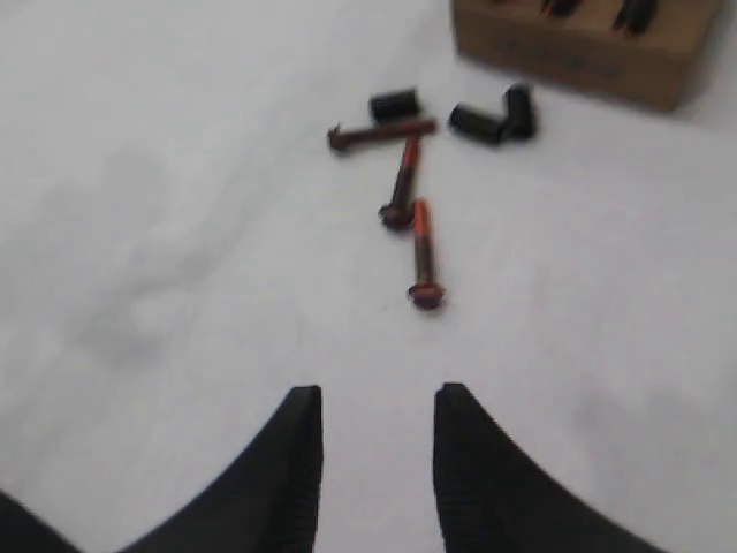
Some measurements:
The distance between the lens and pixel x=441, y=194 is 11.0in.
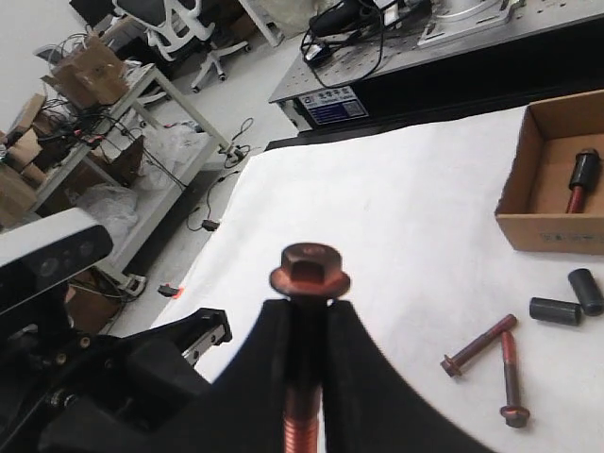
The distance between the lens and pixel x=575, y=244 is 14.5in.
